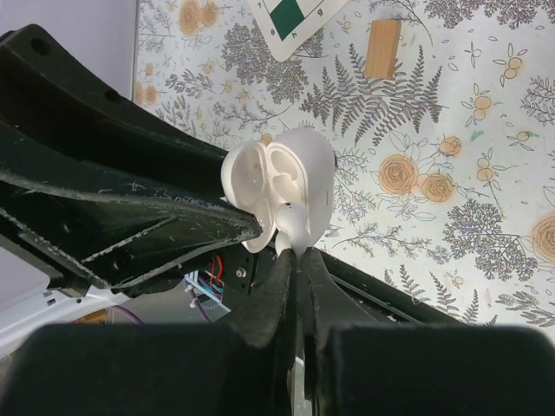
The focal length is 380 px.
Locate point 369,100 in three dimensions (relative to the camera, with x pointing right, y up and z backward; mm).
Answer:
(93, 108, -372)

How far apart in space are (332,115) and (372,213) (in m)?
0.11

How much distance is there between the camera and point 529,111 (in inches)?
11.27

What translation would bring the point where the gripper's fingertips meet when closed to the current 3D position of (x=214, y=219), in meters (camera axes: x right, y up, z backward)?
(-0.036, 0.015, -0.012)

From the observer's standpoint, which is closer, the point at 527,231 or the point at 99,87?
the point at 99,87

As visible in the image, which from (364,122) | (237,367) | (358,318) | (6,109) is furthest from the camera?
(364,122)

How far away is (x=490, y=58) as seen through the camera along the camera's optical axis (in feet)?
0.98

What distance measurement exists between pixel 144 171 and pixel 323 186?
0.293ft

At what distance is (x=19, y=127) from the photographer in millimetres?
162

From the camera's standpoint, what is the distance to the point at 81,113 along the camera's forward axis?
0.17 metres

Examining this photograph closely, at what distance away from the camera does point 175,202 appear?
15.6 centimetres

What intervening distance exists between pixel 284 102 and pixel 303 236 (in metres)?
0.33

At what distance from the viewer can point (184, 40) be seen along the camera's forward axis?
0.53 meters

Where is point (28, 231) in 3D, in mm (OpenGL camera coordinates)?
(-99, -10, -155)

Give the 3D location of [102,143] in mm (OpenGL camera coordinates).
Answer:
(-81, 30, -179)

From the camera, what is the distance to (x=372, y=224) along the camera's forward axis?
0.39m

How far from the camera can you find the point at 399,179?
365mm

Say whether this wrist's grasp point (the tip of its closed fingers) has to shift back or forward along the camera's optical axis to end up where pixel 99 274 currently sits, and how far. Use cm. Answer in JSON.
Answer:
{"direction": "forward", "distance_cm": 3.0}

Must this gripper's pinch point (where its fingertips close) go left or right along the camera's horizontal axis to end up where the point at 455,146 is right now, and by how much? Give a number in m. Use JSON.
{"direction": "right", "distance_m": 0.151}

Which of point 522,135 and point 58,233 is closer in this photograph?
point 58,233

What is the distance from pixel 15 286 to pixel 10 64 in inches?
26.01

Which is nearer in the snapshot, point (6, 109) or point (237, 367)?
point (237, 367)

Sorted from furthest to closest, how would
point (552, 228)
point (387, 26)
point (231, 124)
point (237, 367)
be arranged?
point (231, 124) → point (387, 26) → point (552, 228) → point (237, 367)

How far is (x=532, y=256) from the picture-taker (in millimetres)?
300

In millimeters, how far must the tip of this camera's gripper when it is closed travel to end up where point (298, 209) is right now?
20

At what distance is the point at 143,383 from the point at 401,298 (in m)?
0.39

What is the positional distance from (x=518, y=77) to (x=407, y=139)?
103mm
